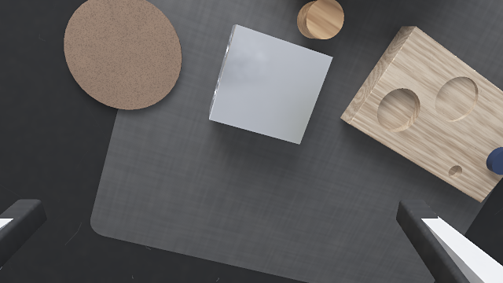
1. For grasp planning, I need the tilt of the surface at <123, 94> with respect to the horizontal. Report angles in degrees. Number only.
0
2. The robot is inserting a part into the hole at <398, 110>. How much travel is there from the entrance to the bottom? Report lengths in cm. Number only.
0.8
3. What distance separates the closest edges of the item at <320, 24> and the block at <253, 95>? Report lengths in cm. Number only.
1.0
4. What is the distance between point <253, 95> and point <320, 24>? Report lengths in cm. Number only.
7.2
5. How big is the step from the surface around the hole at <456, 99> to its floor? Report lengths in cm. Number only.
0.3
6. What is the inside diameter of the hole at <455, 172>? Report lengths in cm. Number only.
1.4
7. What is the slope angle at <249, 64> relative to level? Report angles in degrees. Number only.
0
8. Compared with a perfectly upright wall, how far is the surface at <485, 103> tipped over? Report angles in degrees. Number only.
90
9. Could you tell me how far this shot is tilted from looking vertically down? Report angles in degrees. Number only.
20
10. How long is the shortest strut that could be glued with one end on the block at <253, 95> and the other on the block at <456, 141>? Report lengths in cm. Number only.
4.2
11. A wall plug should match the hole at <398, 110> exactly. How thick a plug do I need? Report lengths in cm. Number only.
3.9
